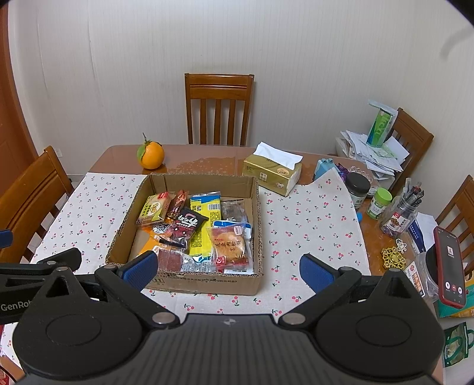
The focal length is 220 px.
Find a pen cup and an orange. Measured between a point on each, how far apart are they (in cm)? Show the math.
Pen cup: at (399, 213), depth ≈ 41.3 cm
Orange: at (151, 155), depth ≈ 57.8 cm
Difference in the image plane ≈ 64.6 cm
Depth difference = 57.8 - 41.3 = 16.5 cm
Distance = √(difference in the image plane² + depth difference²) = √(64.6² + 16.5²) = 66.7 cm
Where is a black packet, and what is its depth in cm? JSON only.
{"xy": [187, 222], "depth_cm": 41.8}
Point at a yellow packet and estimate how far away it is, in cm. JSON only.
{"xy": [204, 224], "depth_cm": 43.7}
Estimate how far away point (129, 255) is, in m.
0.391
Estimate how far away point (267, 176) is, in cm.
54.3
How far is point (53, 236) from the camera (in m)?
0.416
